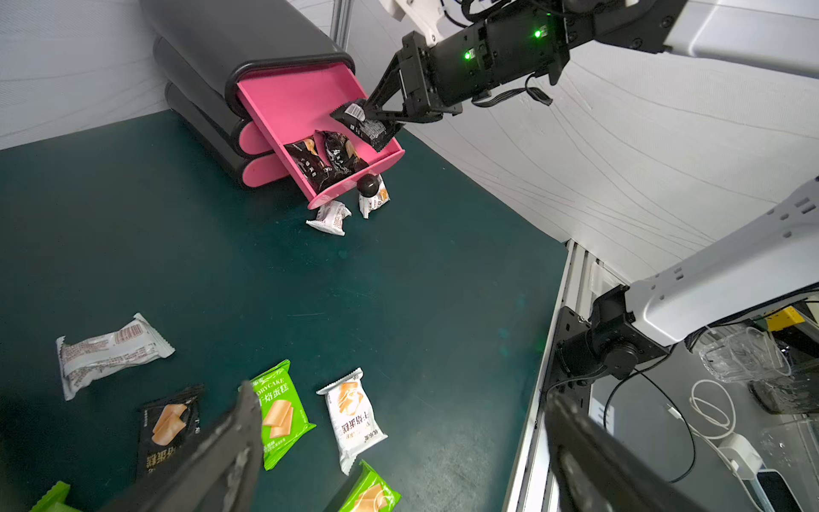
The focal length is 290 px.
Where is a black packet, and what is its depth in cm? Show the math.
Pixel: (376, 132)
Edge pixels: (344, 103), (391, 138)
Span in pixels = sqrt((391 - 344)**2 + (138 - 103)**2) = 59 px
Actual span ~ 6.7 cm
Depth = focal length * actual span / span in pixels = 290 * 6.7 / 59 = 32.9 cm
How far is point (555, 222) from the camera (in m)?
0.657
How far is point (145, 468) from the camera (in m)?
0.240
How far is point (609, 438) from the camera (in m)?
0.074
